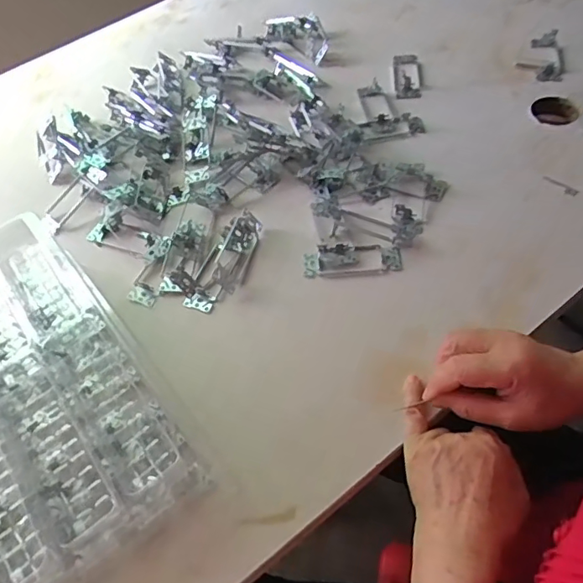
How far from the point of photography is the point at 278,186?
25.65 inches

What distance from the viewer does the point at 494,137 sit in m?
0.658

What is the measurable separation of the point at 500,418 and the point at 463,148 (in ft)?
1.221

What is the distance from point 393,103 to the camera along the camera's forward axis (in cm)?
72.0

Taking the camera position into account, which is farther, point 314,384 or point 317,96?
point 317,96

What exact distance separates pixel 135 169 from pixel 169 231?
12.8 centimetres

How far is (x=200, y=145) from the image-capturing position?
2.273ft

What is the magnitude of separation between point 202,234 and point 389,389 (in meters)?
0.287

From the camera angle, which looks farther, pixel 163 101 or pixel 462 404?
pixel 163 101

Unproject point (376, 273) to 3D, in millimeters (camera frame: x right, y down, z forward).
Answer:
(90, -20, 559)

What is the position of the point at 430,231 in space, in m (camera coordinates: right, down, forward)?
(0.153, -0.066, 0.578)

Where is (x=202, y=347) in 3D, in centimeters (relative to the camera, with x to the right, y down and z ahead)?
(-9.2, 5.8, 54.1)

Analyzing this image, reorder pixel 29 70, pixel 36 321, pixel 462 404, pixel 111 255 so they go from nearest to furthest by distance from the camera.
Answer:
pixel 462 404 → pixel 36 321 → pixel 111 255 → pixel 29 70

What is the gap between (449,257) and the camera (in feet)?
1.829

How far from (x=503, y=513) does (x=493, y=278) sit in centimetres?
22.3

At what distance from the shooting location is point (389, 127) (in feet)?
2.238

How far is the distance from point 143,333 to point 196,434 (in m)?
0.132

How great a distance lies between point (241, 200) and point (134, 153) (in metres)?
0.171

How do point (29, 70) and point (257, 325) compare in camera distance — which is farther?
point (29, 70)

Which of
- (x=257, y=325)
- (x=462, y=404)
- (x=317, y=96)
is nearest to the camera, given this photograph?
(x=462, y=404)

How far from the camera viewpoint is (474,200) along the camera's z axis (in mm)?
601

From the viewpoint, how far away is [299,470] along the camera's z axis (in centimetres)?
46.2

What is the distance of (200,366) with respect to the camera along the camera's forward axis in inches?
20.79
